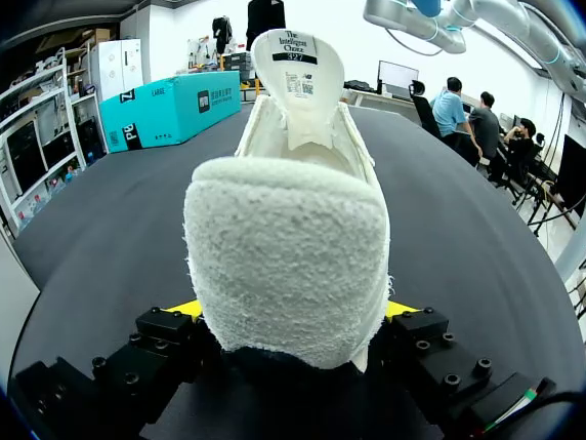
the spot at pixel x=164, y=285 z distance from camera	14.2 cm
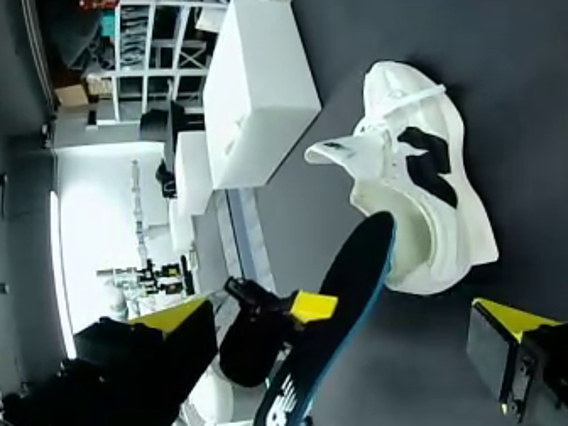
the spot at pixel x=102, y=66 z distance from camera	344.8 cm
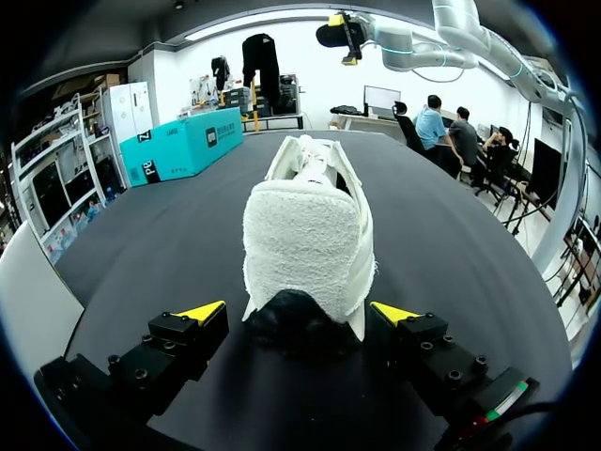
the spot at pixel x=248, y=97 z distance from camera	229.6 cm
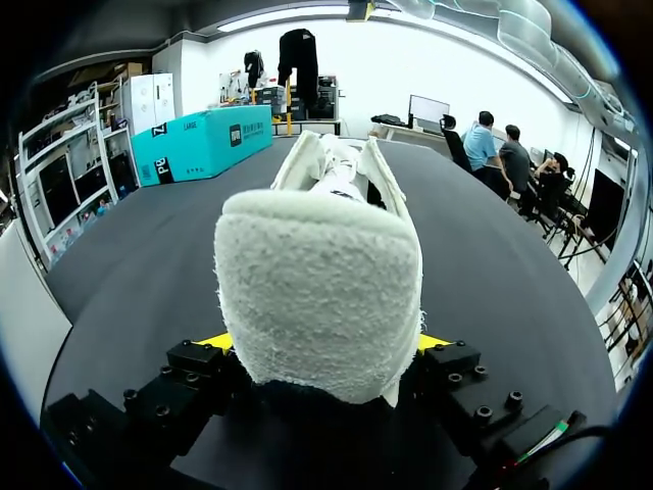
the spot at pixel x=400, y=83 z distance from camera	219.7 cm
